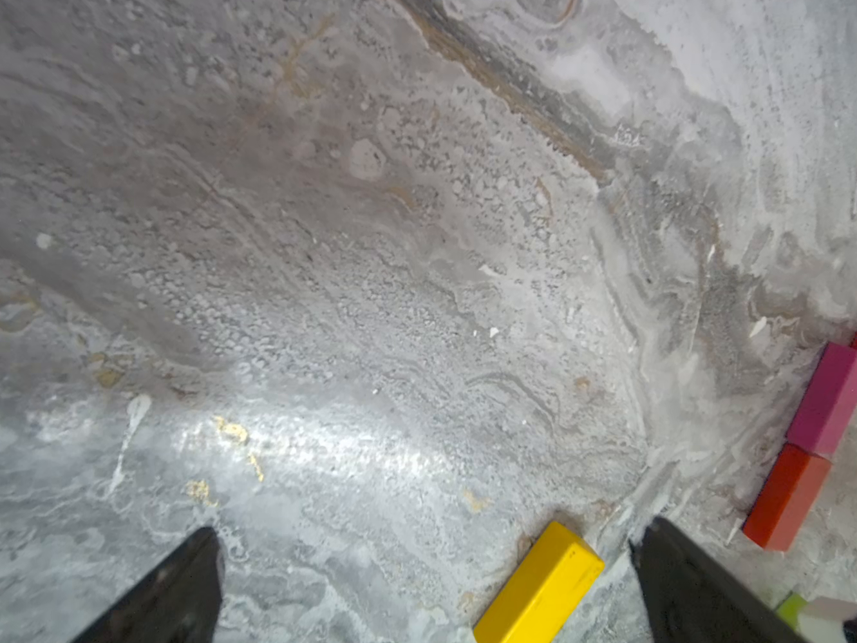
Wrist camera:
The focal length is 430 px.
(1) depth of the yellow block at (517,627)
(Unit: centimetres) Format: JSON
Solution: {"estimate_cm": 18.1}
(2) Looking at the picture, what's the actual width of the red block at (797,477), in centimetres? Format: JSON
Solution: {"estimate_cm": 3.2}
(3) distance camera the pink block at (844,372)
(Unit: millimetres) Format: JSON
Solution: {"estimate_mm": 245}
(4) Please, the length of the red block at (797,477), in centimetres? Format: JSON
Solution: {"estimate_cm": 5.9}
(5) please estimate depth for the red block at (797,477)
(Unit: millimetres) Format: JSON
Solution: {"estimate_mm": 255}
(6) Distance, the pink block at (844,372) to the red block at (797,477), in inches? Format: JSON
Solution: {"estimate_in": 2.5}
